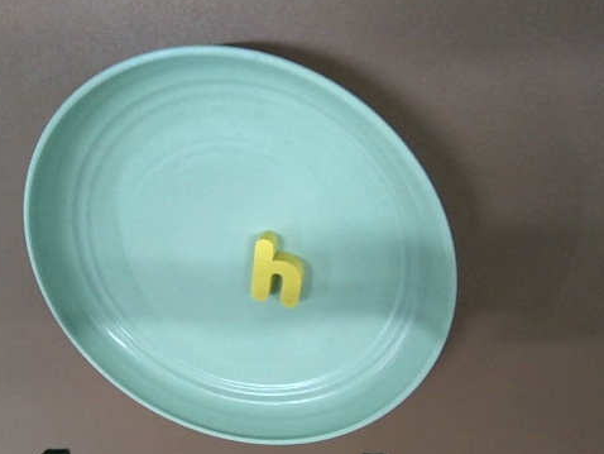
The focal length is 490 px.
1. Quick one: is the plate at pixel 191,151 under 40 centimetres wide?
yes
